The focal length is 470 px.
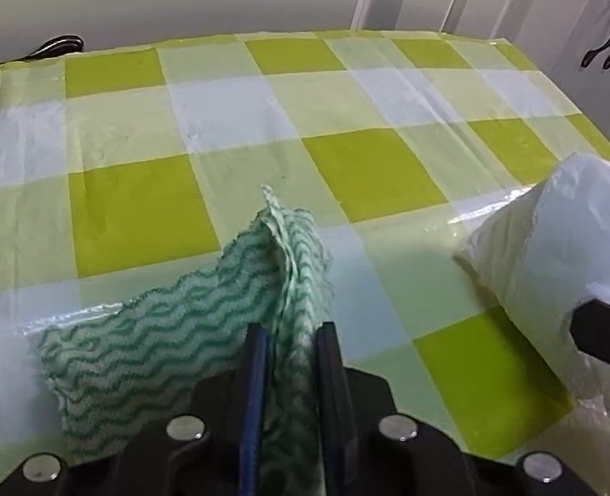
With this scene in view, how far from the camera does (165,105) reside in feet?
0.744

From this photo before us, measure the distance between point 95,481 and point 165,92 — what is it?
20.7 cm

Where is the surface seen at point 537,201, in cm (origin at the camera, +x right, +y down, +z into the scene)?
(8.5, -1.6, 15.7)

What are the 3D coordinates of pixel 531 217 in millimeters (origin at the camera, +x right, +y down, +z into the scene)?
(83, -10, 158)

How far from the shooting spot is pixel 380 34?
0.323m

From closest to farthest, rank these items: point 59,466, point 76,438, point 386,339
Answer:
point 59,466
point 76,438
point 386,339

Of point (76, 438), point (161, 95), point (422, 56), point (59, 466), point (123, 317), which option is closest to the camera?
point (59, 466)

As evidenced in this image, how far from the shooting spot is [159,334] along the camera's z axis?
14.5 centimetres

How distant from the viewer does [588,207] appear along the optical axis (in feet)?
0.470

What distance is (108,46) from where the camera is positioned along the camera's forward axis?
0.892 feet

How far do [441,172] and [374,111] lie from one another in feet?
0.175

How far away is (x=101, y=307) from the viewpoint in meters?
0.156

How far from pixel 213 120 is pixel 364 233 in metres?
0.095

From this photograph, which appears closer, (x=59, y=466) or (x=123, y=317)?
(x=59, y=466)

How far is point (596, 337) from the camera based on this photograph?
13.4cm

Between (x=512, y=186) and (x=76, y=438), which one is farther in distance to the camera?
(x=512, y=186)

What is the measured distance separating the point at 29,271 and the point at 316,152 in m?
0.142

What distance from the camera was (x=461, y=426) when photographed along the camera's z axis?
15.6 cm

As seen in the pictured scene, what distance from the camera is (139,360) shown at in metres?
0.141

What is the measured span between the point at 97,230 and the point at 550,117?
309mm

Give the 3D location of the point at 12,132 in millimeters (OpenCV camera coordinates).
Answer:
(-145, -56, 197)

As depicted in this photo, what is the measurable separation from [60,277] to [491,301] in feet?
0.575

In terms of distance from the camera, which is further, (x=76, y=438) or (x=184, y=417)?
(x=76, y=438)
